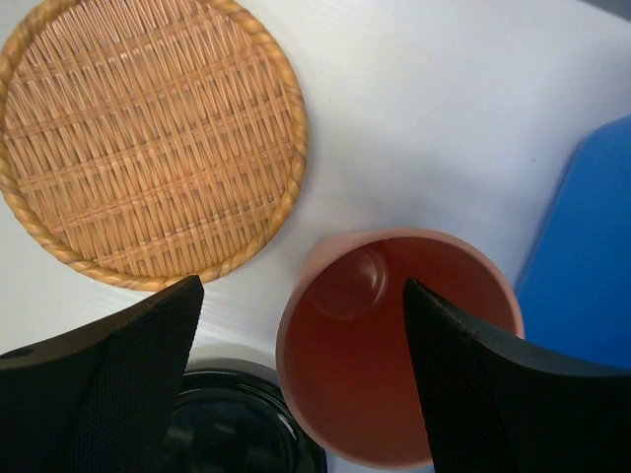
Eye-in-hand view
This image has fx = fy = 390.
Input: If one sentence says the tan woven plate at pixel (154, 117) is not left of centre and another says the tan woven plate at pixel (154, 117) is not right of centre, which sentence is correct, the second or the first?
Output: The second.
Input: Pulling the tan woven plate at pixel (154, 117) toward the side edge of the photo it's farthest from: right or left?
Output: Right.
